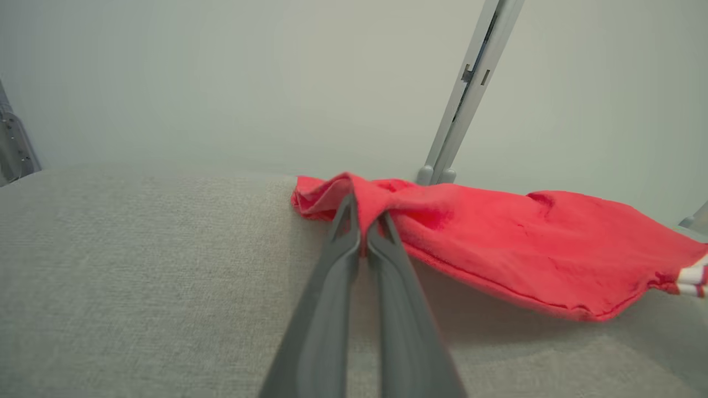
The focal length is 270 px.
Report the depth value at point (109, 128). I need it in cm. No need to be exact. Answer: 58 centimeters
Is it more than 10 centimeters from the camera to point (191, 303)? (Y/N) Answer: Y
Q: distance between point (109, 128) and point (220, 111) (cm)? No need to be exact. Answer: 25 centimeters
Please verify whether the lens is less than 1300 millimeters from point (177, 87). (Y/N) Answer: Y
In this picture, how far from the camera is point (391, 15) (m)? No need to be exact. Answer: 0.53 meters
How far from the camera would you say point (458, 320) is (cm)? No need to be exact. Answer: 19 centimeters
